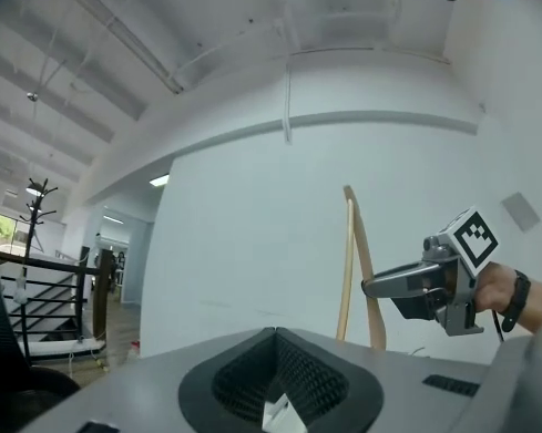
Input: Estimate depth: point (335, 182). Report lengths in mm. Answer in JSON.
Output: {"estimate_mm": 800}
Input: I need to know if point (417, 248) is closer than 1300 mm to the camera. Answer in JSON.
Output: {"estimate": true}
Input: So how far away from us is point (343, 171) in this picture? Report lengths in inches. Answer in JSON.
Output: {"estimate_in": 31.8}
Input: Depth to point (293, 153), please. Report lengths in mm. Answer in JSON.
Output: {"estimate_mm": 945}
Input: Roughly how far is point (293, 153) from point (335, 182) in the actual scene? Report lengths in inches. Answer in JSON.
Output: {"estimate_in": 12.0}
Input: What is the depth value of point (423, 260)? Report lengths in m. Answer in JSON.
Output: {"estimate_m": 0.193}
